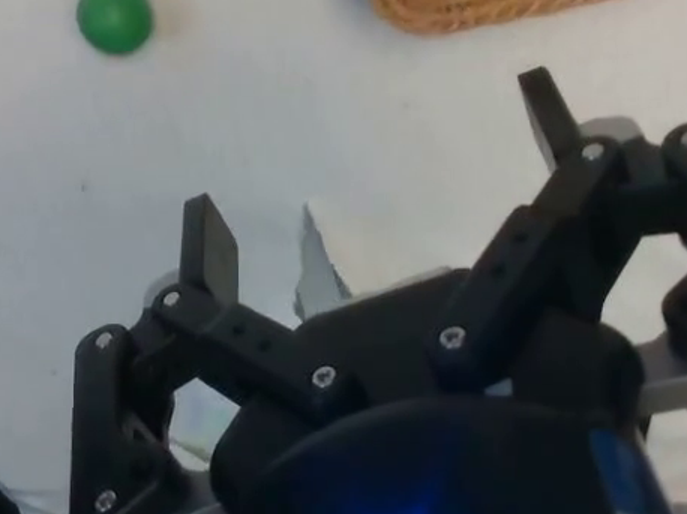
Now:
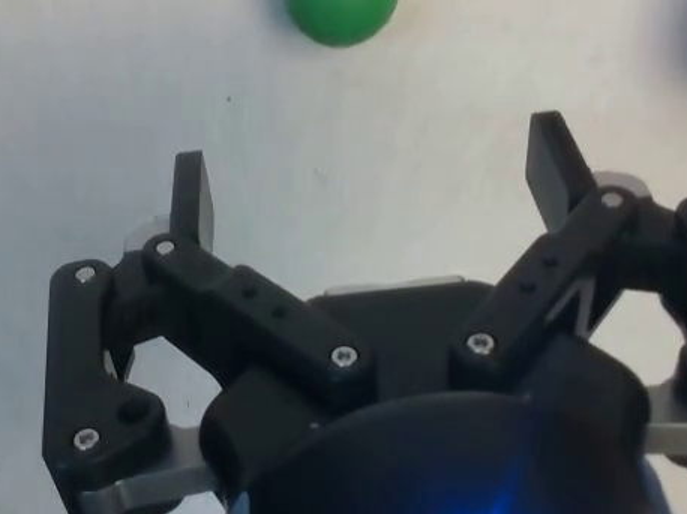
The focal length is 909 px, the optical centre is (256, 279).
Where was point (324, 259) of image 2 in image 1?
[201, 185]
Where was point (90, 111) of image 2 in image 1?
[14, 123]
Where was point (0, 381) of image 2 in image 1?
[33, 313]
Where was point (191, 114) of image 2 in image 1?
[74, 110]
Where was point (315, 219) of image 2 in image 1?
[182, 159]
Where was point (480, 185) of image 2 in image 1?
[278, 111]
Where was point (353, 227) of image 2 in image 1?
[209, 159]
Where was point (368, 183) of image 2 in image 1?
[205, 127]
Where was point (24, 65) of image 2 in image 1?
out of view
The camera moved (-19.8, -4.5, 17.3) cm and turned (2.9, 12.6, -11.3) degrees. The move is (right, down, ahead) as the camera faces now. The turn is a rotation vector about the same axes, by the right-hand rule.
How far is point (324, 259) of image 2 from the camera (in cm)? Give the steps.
Match in image 1: (201, 185)
Lens distortion: small
Without the rotation = (201, 185) rotated by (-2.9, -12.6, 11.3) degrees = (12, 199)
Parallax in x = 12 - 324 = -312 px
Pixels from centre = 12 - 256 = -244 px
Depth = (focal length * move right - pixels from centre * move ahead) / parallax = (909 * (-19.8) - (-244) * 17.3) / (-312) = (-17998.2 - (-4221.2)) / (-312) = -13777 / (-312) = 44.2 cm
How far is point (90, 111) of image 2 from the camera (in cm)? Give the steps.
Match in image 1: (14, 123)
Lens distortion: small
Without the rotation = (14, 123) rotated by (-2.9, -12.6, 11.3) degrees = (-178, 91)
Parallax in x = -178 - 90 = -268 px
Pixels from centre = -178 - 256 = -434 px
Depth = (focal length * move right - pixels from centre * move ahead) / parallax = (909 * (-19.8) - (-434) * 17.3) / (-268) = (-17998.2 - (-7508.2)) / (-268) = -10490 / (-268) = 39.1 cm
